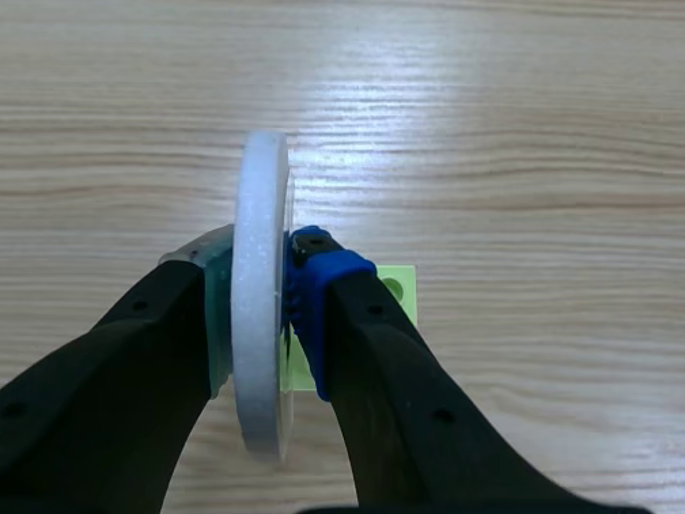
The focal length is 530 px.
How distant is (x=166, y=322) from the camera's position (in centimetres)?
8.9

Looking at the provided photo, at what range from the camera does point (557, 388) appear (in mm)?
198

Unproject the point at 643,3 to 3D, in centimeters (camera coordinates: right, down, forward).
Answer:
(13.9, -11.7, 24.2)

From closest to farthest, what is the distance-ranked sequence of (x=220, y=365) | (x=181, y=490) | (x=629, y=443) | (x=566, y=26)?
1. (x=220, y=365)
2. (x=181, y=490)
3. (x=629, y=443)
4. (x=566, y=26)

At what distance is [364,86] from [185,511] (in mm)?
168

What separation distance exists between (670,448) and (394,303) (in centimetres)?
16.3

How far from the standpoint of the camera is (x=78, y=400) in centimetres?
6.6

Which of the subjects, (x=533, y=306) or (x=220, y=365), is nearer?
(x=220, y=365)

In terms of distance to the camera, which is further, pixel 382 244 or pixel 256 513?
pixel 382 244

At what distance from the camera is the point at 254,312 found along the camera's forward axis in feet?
0.294

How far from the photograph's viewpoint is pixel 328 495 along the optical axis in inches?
7.04

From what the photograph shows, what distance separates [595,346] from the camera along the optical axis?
0.667ft

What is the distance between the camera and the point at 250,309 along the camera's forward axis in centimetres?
9.0

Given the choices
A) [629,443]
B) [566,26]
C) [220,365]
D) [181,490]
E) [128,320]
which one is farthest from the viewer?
[566,26]

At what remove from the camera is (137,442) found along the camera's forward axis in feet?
0.274

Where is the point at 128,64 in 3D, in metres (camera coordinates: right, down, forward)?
(-0.084, -0.076, 0.203)

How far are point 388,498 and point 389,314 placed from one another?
3.0 cm

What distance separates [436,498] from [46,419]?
4.5 cm

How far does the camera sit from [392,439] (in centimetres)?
6.9

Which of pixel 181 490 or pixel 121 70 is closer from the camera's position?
pixel 181 490

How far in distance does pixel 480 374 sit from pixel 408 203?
0.224 ft

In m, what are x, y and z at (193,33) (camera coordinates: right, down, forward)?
(-0.060, -0.091, 0.210)

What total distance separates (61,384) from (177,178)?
0.138 metres
